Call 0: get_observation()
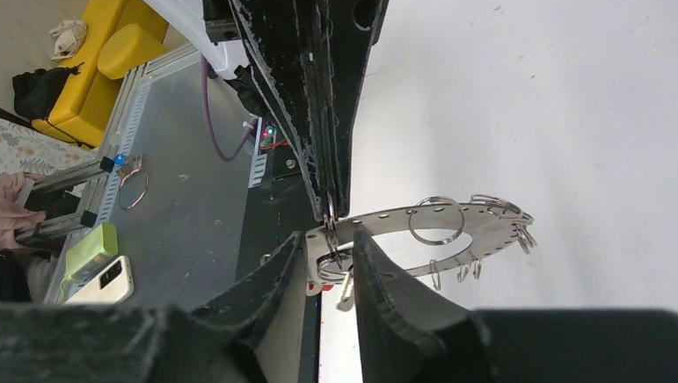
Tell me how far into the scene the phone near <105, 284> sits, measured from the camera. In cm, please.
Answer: Approximately 62.0 centimetres.
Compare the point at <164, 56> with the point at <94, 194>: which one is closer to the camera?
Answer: The point at <94, 194>.
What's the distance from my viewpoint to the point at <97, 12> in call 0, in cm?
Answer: Approximately 251.0 centimetres.
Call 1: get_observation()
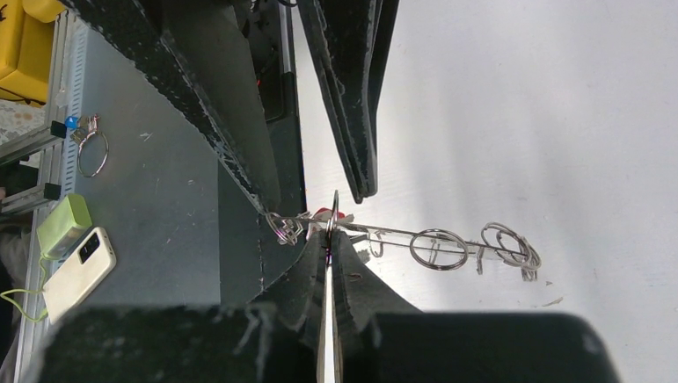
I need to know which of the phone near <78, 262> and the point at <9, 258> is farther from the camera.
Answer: The point at <9, 258>.
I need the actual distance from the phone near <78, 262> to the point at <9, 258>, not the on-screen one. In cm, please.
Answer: Approximately 34.7 centimetres.
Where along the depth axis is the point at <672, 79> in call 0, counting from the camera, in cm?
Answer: Approximately 38.5 centimetres.
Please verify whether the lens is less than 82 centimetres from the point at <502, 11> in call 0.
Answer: Yes.
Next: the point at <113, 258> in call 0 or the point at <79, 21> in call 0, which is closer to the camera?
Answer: The point at <113, 258> in call 0.
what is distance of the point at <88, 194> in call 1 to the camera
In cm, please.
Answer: Approximately 64.7 centimetres.
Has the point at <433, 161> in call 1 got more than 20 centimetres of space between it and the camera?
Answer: Yes.
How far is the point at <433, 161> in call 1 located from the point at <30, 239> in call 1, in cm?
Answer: Approximately 76.2 centimetres.
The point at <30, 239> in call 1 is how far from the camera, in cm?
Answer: Approximately 70.5 centimetres.
